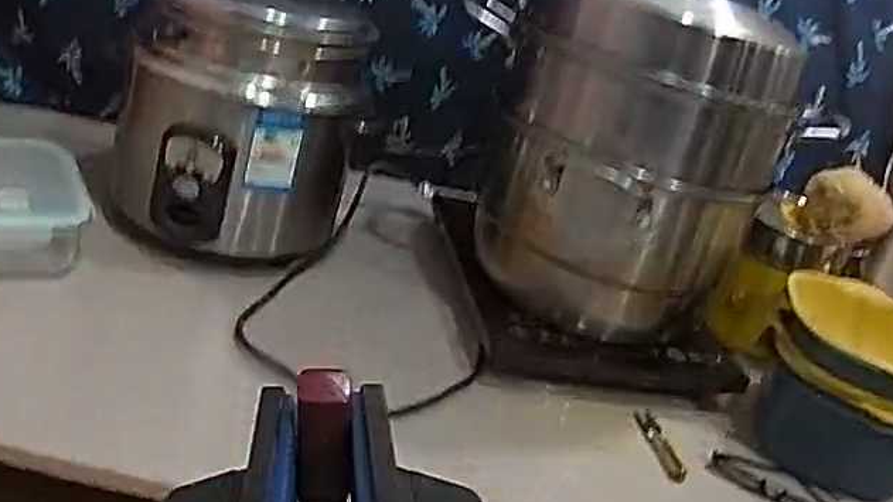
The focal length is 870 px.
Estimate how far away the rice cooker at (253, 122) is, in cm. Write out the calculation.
Physical span ~ 22.7 cm
Edge pixels: (123, 96), (352, 142)
Apparent span = sqrt((352 - 123)**2 + (142 - 96)**2) = 234 px
Distance from the camera = focal length * physical span / apparent span = 870 * 22.7 / 234 = 84.4 cm
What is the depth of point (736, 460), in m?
0.69
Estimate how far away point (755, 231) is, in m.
0.90
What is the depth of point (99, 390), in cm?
62.8
